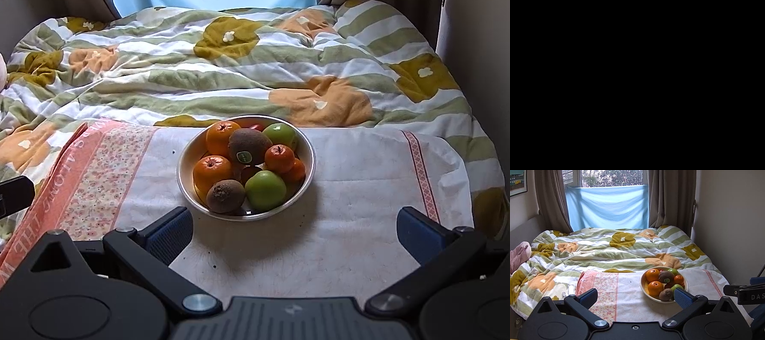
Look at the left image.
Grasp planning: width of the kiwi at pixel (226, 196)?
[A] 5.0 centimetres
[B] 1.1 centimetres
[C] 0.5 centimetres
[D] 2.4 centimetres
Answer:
[A] 5.0 centimetres
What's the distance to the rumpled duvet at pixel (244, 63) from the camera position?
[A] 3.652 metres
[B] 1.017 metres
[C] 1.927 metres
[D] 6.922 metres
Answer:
[B] 1.017 metres
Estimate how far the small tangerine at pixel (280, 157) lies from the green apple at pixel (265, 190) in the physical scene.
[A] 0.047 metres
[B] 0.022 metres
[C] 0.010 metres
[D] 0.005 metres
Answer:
[A] 0.047 metres
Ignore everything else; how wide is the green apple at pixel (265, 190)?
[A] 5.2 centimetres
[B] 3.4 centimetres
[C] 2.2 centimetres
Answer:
[A] 5.2 centimetres
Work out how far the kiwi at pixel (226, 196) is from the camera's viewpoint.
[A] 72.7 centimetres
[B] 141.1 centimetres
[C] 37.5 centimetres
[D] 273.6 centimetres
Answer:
[C] 37.5 centimetres
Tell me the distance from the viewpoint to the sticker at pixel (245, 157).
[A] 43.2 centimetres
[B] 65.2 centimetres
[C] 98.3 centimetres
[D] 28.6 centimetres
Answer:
[A] 43.2 centimetres
